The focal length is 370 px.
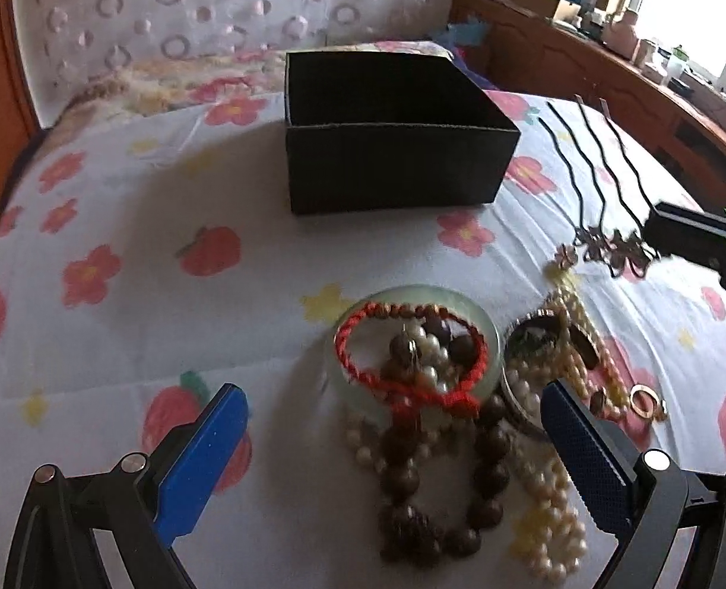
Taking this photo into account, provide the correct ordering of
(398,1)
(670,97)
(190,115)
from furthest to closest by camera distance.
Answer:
1. (398,1)
2. (670,97)
3. (190,115)

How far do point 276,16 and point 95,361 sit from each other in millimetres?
2030

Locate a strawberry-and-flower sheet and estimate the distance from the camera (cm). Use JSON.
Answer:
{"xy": [157, 210], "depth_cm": 19.9}

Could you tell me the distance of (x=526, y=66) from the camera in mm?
1367

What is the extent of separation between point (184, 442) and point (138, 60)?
7.000 ft

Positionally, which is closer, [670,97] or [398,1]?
[670,97]

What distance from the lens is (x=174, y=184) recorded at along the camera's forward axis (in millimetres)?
214

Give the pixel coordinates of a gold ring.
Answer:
[647, 404]

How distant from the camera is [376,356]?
152mm

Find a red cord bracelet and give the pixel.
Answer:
[395,370]

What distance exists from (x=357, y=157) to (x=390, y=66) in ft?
0.421

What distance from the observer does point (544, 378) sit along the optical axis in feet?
0.482

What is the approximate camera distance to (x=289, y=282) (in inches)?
6.91

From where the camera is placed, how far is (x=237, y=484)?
0.392 ft

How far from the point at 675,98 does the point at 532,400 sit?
1.466 metres

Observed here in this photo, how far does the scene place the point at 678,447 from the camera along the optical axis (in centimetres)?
12.8

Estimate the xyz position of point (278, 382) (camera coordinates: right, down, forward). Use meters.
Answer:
(-0.035, 0.037, 0.146)

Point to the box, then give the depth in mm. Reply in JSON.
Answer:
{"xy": [395, 144], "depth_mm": 170}

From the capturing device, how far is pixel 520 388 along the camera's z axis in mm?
145

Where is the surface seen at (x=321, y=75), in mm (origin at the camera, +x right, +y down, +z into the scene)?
(-34, -162, 236)

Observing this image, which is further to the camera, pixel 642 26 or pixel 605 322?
pixel 642 26

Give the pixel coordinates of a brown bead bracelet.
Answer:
(443, 496)

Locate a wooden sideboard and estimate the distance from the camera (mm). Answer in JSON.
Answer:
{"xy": [633, 80], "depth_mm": 896}
